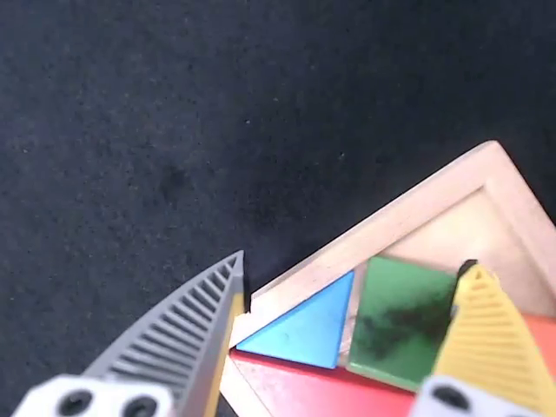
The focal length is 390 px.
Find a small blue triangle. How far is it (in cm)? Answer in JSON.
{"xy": [305, 323], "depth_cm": 13.2}
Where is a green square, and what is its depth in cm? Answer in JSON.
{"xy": [400, 317], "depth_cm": 12.7}
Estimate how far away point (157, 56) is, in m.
0.125
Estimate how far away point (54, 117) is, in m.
0.134
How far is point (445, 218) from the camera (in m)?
0.123
